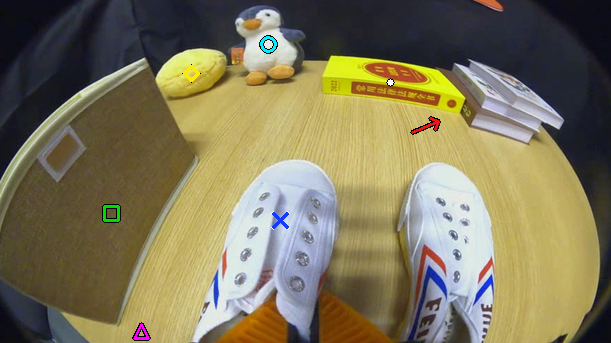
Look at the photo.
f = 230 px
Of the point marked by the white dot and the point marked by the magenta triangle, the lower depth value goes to the point marked by the magenta triangle.
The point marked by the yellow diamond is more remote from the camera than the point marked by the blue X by 264 mm.
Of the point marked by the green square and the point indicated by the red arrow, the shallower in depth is the point marked by the green square.
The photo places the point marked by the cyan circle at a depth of 401 mm.
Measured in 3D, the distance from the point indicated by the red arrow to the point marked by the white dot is 111 mm.
